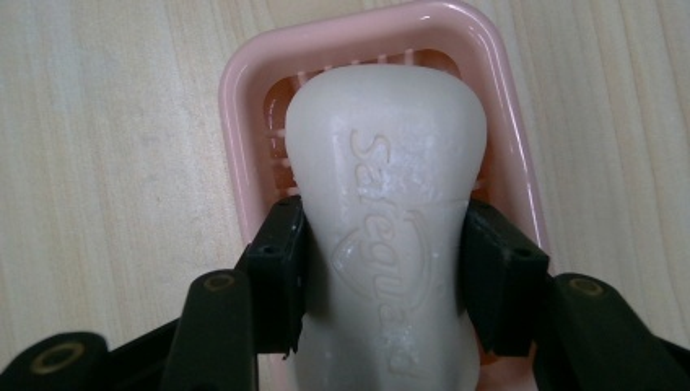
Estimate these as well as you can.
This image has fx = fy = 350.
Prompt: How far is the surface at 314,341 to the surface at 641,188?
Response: 0.131 metres.

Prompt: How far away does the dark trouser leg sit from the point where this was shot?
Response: Can't see any dark trouser leg.

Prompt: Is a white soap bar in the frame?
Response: Yes.

